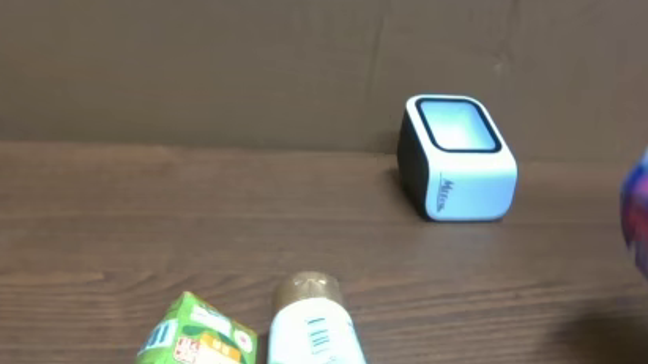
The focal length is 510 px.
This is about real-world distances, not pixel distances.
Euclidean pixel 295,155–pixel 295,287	33 cm.
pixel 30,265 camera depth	37 cm.
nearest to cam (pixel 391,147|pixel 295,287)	Pixel 295,287.
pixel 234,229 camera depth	46 cm.
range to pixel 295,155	62 cm.
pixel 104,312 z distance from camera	34 cm.
